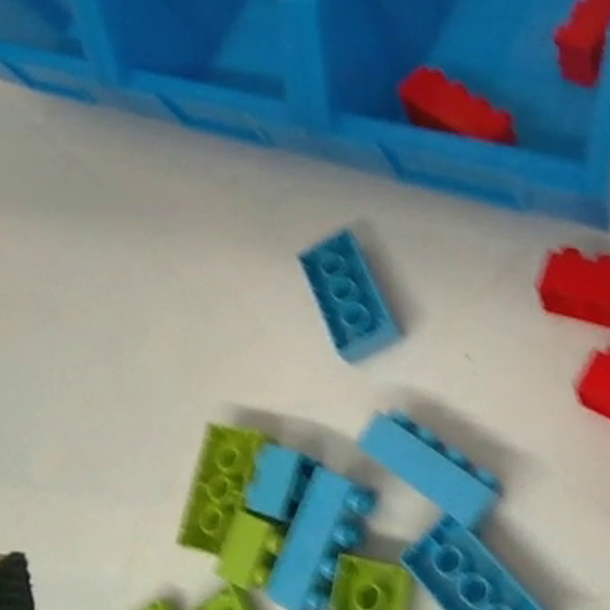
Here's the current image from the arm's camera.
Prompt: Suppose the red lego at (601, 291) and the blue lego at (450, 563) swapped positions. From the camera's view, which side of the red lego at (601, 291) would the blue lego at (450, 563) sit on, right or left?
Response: Right

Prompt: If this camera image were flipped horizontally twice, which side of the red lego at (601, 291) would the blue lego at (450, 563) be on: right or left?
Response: Left

